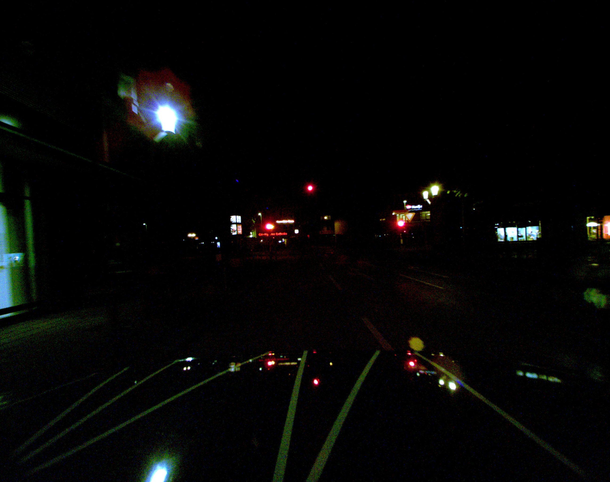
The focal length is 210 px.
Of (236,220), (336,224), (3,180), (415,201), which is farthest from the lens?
(336,224)

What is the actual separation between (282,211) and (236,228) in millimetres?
28660

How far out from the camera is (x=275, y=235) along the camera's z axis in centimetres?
5344

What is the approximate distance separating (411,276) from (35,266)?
39.0ft

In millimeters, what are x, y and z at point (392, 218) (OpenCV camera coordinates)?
(16918, -4811, 41781)

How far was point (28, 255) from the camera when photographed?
4924mm

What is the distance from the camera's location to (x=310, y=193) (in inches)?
730

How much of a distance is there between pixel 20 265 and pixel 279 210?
4996 centimetres

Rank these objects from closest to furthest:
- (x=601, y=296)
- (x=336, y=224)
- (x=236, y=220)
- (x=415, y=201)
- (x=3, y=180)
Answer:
(x=3, y=180)
(x=601, y=296)
(x=236, y=220)
(x=415, y=201)
(x=336, y=224)

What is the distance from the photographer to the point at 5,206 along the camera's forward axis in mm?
4527

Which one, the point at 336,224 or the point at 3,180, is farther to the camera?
the point at 336,224

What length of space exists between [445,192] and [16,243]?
47.5 metres

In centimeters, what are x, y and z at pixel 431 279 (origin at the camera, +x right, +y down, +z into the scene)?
(498, 144, 849)

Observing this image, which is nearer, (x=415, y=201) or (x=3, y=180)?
(x=3, y=180)

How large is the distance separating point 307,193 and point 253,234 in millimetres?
36318

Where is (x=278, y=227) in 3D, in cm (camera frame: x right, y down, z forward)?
(-699, -390, 5385)

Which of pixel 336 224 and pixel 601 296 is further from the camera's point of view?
pixel 336 224

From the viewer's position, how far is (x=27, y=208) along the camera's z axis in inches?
194

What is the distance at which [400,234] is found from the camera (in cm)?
4840

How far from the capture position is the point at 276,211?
176 feet

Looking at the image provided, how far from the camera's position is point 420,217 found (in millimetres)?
40362

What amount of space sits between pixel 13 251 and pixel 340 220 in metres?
57.4

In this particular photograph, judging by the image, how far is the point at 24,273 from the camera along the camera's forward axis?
477cm
